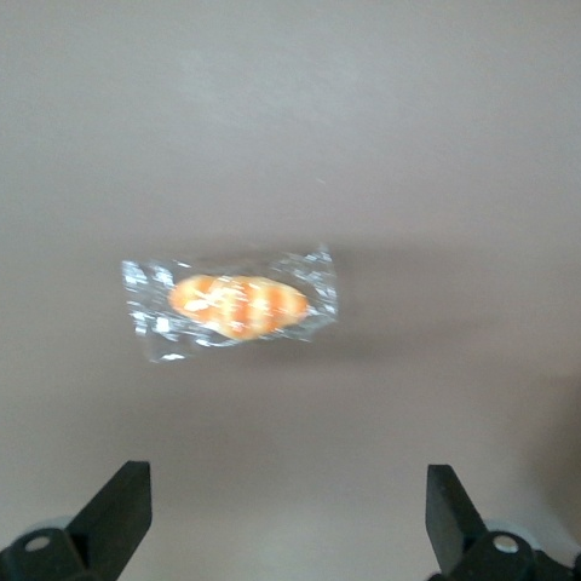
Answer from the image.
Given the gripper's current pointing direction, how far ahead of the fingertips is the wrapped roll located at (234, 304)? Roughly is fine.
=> Around 29 cm.
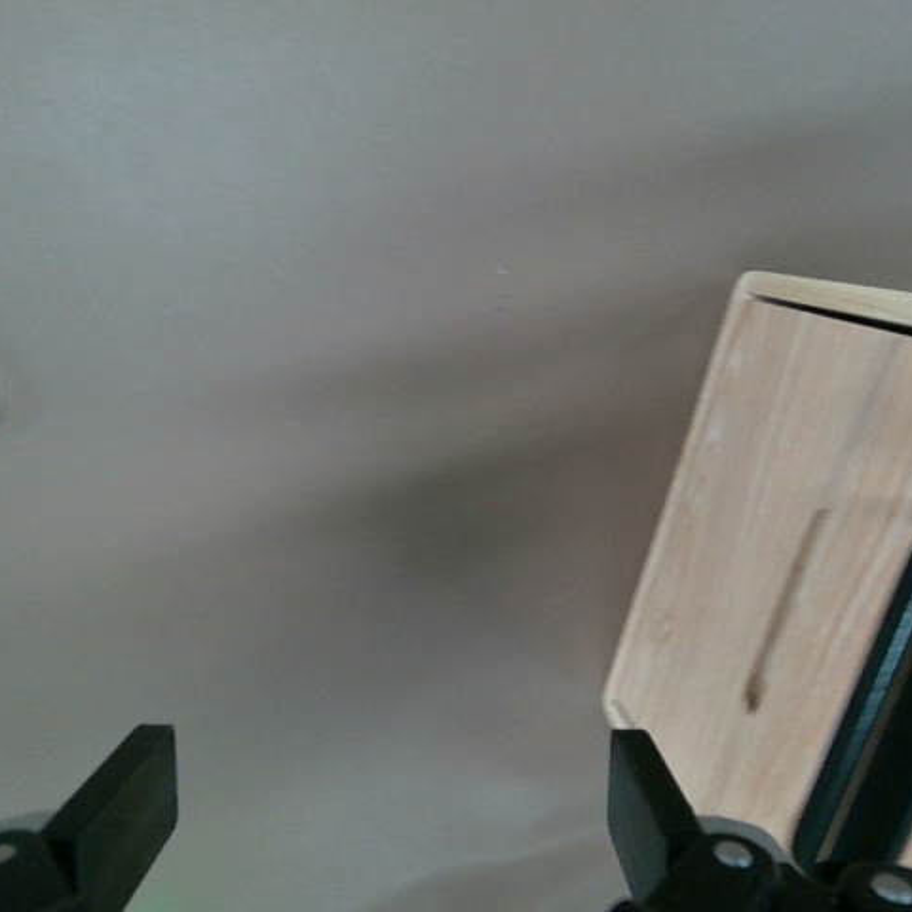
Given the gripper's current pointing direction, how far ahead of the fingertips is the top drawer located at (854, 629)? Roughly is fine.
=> Around 17 cm.
